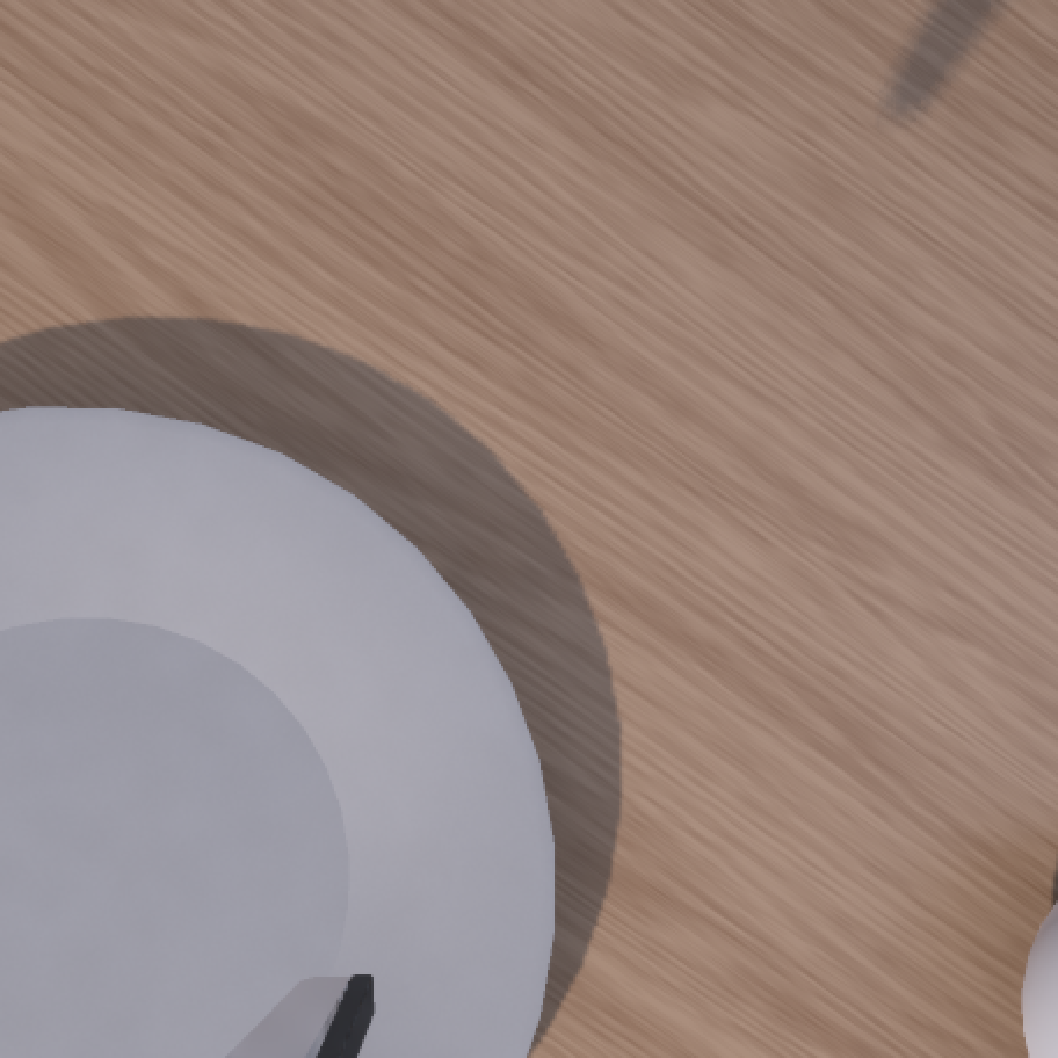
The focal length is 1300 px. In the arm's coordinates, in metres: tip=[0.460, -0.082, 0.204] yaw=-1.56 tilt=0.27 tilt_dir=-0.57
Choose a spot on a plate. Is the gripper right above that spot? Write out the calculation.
Plate: pixel (172, 755)
Going straight down, the gripper lands at: (578, 833)
Gap right in the picture ≈ -0.083 m
Gap up in the picture ≈ 0.017 m
Picture right, in the arm's axes = (cos(yaw), sin(yaw)) = (cos(-1.56), sin(-1.56)) = (0.011, -1.000)
Picture up, in the arm's axes = (-sin(yaw), cos(yaw)) = (1.000, 0.011)
Move = gap right · picture right + gap up · picture up = -0.083 · (0.011, -1.000) + 0.017 · (1.000, 0.011) = (0.016, 0.083) m
Goal = tip + move = (0.460, -0.082) + (0.016, 0.083) = (0.476, 0.001) m
Distance to move = √(0.016² + 0.083²) = 0.085 m
Lined up (within 0.02 m)? 0.085 ≥ 0.02, so no
